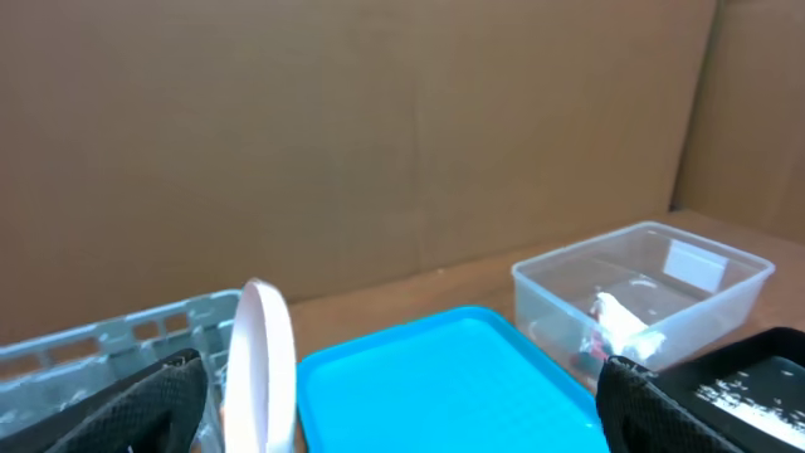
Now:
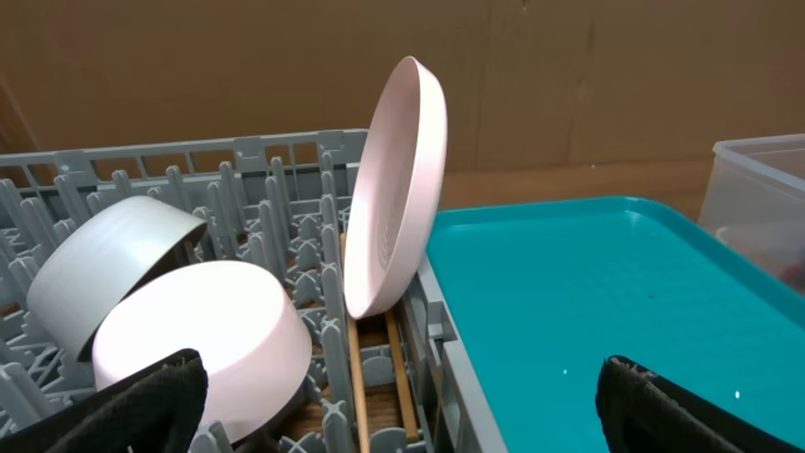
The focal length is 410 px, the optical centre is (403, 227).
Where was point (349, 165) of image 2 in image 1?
[220, 325]
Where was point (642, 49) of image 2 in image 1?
[456, 180]
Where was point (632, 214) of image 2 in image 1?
[468, 321]
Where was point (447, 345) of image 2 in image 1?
out of view
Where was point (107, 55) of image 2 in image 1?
out of view
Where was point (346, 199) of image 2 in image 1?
[222, 356]
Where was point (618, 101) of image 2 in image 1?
[447, 218]
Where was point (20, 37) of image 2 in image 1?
out of view
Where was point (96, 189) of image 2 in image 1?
out of view
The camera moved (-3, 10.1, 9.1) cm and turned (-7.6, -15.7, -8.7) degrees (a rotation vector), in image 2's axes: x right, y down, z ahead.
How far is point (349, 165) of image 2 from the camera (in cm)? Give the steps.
Match in image 1: (220, 325)
Lens distortion: small
Without the rotation = (220, 325) rotated by (7.6, 15.7, 8.7) degrees = (337, 246)
Shift in y = 246 - 165 = 81 px
Pixels from centre = 246 - 227 = 19 px
Depth = (focal length · move down - pixels from centre · move ahead) / shift = (410 · 10.1 - 19 · 9.1) / 81 = (4141 - 172.9) / 81 = 3968.1 / 81 = 49.0 cm
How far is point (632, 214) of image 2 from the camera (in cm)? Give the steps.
Match in image 1: (468, 321)
Lens distortion: small
Without the rotation = (468, 321) rotated by (7.6, 15.7, 8.7) degrees = (576, 288)
Shift in y = 288 - 214 = 74 px
Pixels from centre = 288 - 227 = 61 px
Depth = (focal length · move down - pixels from centre · move ahead) / shift = (410 · 10.1 - 61 · 9.1) / 74 = (4141 - 555.1) / 74 = 3585.9 / 74 = 48.5 cm
